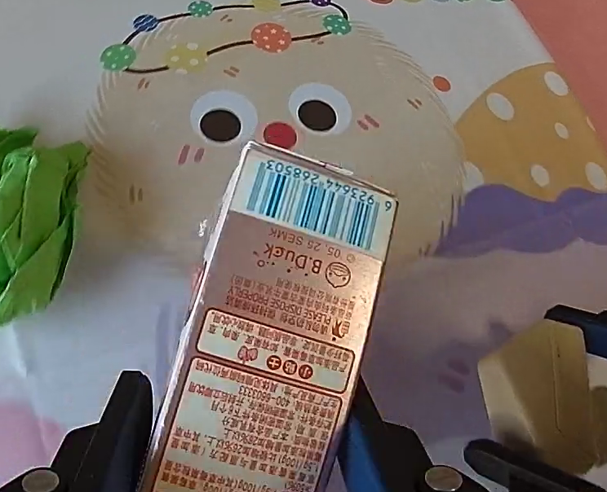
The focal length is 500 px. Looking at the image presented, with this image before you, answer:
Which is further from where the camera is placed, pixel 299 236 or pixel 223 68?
pixel 223 68

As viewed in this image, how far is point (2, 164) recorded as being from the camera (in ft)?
0.485

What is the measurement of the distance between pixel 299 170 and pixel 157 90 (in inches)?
5.39

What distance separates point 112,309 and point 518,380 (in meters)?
0.149

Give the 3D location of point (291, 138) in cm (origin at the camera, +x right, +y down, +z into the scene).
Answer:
(-0.5, -4.7, 21.7)

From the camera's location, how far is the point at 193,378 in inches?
3.54

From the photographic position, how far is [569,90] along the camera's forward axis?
277mm

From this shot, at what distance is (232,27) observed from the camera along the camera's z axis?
0.234 meters

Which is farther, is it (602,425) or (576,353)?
(602,425)

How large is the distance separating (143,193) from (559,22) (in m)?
0.567

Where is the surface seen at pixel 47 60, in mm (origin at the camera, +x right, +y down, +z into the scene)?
(-120, -91, 208)

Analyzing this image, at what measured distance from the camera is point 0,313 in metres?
0.143

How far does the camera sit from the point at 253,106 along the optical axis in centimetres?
22.0

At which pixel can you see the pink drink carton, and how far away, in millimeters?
(264, 381), 92 millimeters

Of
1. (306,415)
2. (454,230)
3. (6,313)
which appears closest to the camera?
(306,415)

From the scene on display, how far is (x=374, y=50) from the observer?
9.74 inches

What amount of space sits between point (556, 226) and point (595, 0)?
57.7cm

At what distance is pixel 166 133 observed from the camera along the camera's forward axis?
0.206 m
